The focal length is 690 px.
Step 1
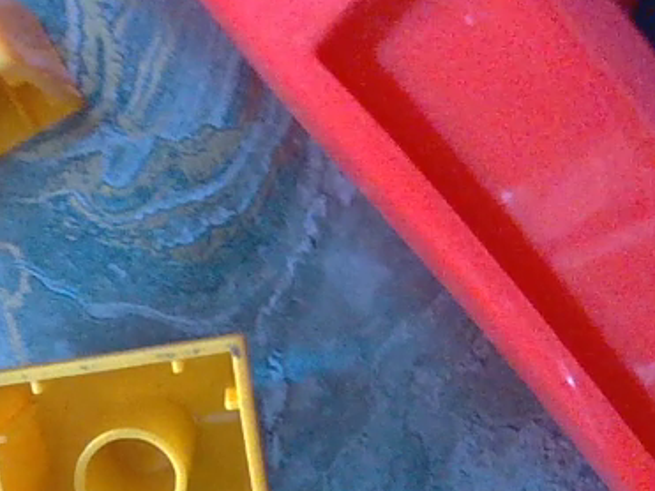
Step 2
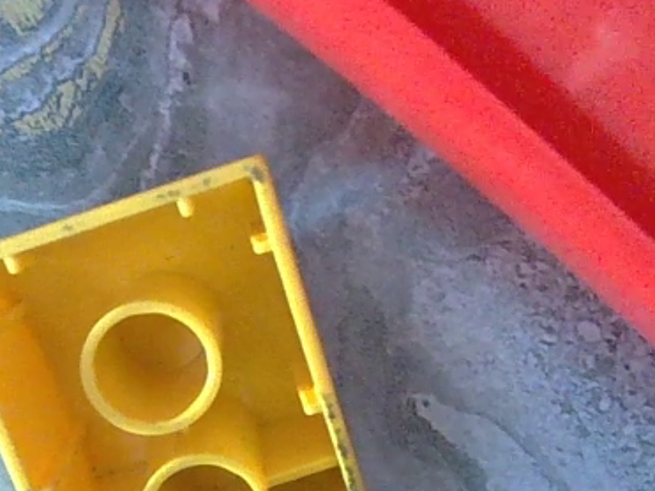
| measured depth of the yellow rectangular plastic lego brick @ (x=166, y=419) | 7 centimeters |
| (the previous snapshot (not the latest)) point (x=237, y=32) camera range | 7 centimeters |
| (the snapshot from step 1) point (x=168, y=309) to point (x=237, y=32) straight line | 5 centimeters |
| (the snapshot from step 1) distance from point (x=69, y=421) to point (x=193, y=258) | 3 centimeters |
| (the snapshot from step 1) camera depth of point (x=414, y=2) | 6 centimeters |
